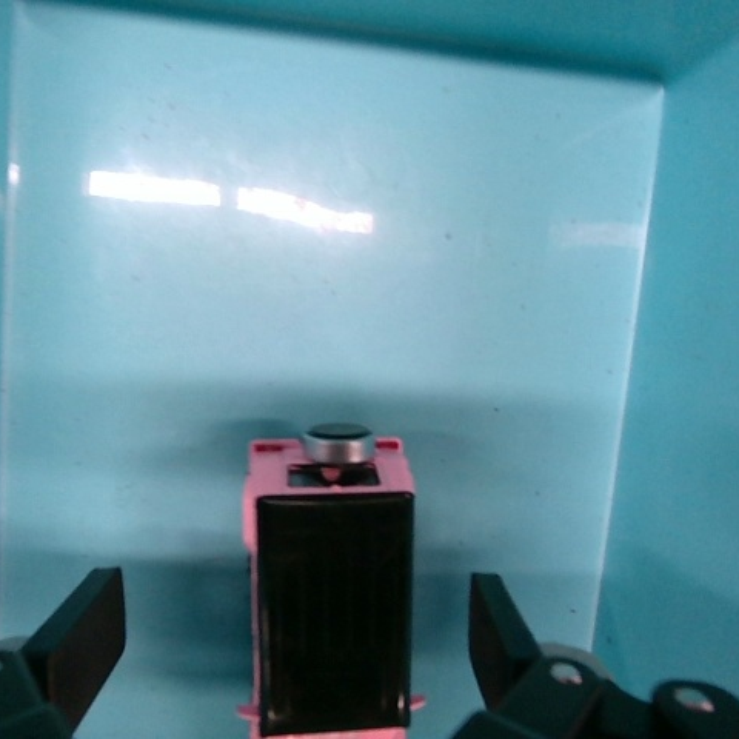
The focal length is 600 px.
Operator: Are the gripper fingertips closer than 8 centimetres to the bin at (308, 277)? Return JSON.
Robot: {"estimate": false}
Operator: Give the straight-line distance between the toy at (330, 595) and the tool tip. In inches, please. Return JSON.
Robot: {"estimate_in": 0.3}
